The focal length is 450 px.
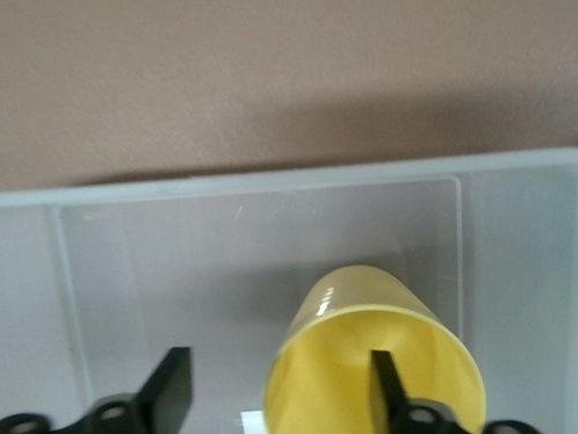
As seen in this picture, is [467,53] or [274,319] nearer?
[467,53]

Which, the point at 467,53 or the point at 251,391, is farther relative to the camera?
the point at 251,391

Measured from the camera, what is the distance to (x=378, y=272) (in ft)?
0.724

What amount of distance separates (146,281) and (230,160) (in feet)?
0.261

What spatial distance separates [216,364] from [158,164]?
0.113 m

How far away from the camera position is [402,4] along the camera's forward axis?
208 mm

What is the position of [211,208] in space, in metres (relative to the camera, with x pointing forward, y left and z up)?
(0.233, 0.039, 0.004)

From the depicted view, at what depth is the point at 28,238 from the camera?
0.794 feet

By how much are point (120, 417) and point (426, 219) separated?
6.47 inches

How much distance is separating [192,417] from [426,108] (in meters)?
0.210

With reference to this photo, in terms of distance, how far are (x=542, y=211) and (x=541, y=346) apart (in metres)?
0.072

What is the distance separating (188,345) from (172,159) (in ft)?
0.331

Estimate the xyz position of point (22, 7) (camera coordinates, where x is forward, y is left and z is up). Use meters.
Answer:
(0.226, 0.131, 0.103)

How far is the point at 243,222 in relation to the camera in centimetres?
23.3

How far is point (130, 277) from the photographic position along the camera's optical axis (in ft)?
0.800

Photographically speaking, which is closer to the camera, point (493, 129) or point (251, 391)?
point (493, 129)

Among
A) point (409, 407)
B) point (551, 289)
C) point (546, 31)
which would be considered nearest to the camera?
point (409, 407)

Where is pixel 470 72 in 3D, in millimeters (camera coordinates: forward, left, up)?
(210, -87, 69)

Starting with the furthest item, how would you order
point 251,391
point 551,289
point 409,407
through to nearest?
point 251,391 → point 551,289 → point 409,407

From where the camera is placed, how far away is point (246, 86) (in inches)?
8.74

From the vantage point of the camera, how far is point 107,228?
23.9cm

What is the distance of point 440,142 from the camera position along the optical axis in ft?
0.714

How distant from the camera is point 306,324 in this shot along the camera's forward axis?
0.149m
